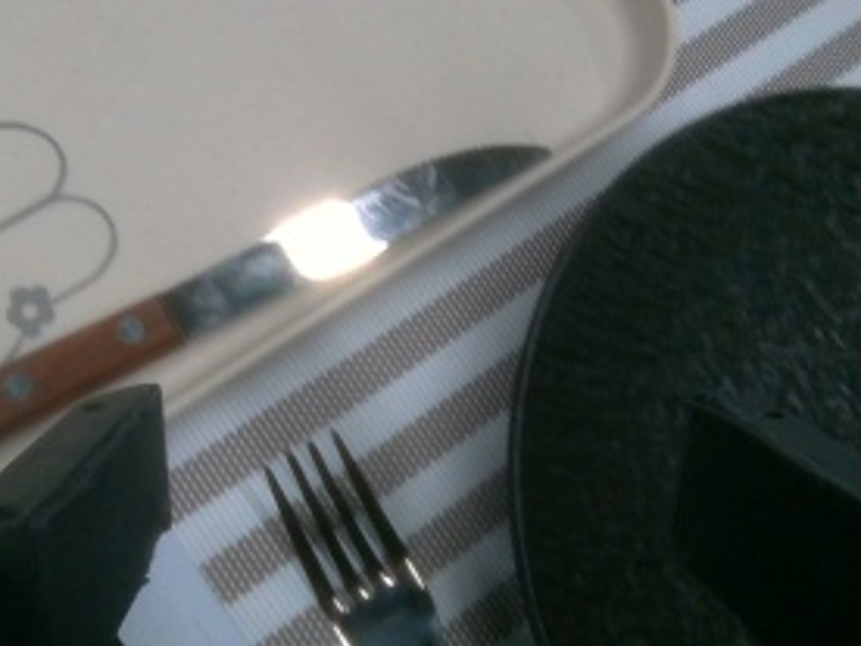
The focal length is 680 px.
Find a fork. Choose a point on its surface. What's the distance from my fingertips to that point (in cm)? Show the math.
Where the fingertips would meet: pixel (411, 414), depth ≈ 11.2 cm
Fork: pixel (379, 606), depth ≈ 16.2 cm
Forward = object depth − fingertip depth = 16.2 − 11.2 = 5.0 cm
Right of the fingertips ≈ -0.4 cm
Down from the fingertips ≈ 4.9 cm
Straight-line distance = √(forward² + right² + down²) = √(5.0² + (-0.4)² + 4.9²) = 7.0 cm
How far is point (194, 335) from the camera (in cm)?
16.2
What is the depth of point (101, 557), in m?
0.08
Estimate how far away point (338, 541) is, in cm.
16.3
